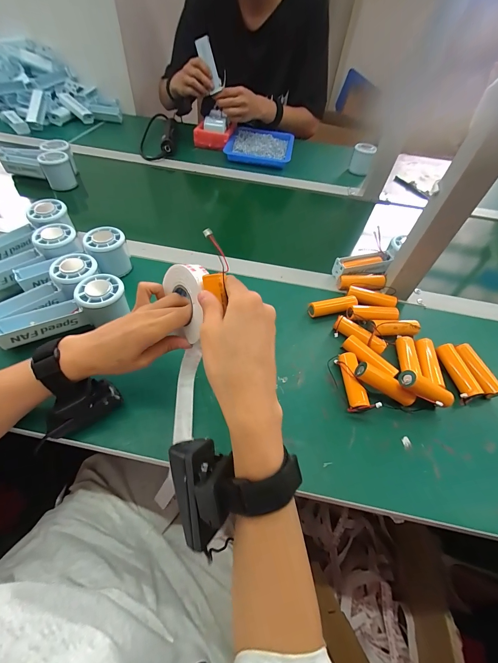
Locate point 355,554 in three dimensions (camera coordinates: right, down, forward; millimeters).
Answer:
(245, 520, 658)

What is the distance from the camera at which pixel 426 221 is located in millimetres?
368

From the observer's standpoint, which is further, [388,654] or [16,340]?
[388,654]

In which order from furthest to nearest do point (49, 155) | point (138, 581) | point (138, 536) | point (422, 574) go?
point (422, 574) → point (49, 155) → point (138, 536) → point (138, 581)

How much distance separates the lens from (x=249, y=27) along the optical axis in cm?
76.1

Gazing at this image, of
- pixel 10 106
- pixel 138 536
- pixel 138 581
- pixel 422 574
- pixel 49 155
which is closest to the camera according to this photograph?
pixel 138 581

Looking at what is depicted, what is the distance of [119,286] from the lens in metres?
0.351

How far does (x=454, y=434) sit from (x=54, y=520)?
1.673ft

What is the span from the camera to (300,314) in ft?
1.368

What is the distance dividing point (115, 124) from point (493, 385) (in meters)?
1.100

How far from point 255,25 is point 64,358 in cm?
101.8

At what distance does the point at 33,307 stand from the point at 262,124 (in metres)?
0.808

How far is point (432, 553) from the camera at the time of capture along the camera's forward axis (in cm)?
65.8

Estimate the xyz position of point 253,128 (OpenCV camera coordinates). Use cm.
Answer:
(0.9, -58.8, 81.3)

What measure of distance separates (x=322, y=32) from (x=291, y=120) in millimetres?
193

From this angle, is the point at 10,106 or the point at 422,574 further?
the point at 10,106

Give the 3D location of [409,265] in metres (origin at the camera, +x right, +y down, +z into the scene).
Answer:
(0.226, -0.093, 0.403)

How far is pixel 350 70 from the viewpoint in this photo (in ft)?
6.482

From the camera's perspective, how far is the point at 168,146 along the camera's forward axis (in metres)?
0.699

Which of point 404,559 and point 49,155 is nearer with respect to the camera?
point 49,155

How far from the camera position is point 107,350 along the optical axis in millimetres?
261

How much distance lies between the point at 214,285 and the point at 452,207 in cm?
30.7

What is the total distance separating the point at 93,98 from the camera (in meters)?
0.842
